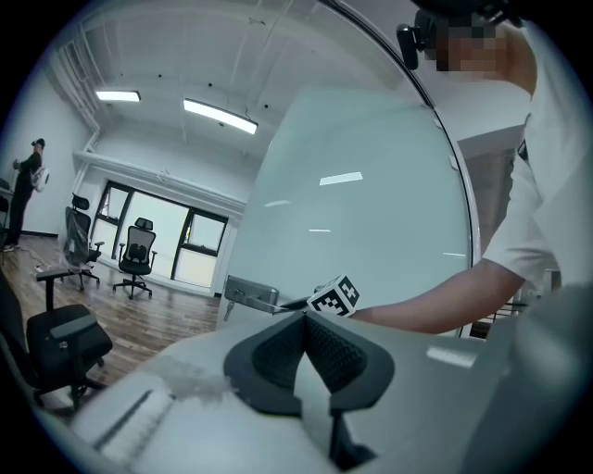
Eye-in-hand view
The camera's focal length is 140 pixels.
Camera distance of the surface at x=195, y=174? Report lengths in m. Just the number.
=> 2.24
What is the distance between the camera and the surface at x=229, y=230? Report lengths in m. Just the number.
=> 2.68
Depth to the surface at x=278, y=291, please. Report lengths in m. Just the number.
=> 0.40
